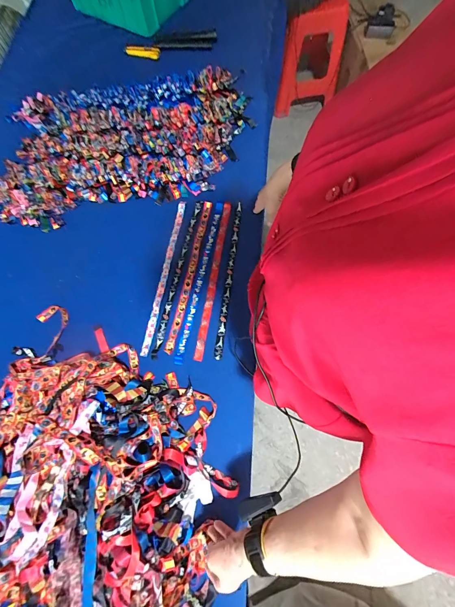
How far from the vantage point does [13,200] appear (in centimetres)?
84.6

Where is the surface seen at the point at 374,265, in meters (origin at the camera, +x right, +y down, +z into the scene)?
(0.091, -0.024, 0.173)

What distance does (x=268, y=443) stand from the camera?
4.233ft

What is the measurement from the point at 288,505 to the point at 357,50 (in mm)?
2367

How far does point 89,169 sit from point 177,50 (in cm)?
59.9

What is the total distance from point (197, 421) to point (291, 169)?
59.0cm

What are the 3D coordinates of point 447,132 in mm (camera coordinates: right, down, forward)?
(123, -96, 157)

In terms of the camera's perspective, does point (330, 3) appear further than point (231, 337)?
Yes

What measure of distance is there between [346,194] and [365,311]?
9.5 centimetres

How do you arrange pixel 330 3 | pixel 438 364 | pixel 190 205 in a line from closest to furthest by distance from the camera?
pixel 438 364
pixel 190 205
pixel 330 3

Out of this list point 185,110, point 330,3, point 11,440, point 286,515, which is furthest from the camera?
point 330,3

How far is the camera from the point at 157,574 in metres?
0.50

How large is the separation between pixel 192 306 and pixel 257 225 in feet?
0.98

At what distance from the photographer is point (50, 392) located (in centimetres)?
64.2

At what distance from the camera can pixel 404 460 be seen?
0.18 metres

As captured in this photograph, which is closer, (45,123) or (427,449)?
(427,449)

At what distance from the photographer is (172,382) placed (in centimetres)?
67.2

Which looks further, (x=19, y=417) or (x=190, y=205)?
(x=190, y=205)

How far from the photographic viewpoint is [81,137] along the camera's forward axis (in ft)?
3.01

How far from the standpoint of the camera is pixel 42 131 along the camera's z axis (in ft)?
3.05

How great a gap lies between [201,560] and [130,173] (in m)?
0.97

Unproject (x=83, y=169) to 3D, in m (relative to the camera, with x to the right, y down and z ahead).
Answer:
(-0.439, -0.410, 0.856)

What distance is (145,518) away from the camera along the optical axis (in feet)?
1.74
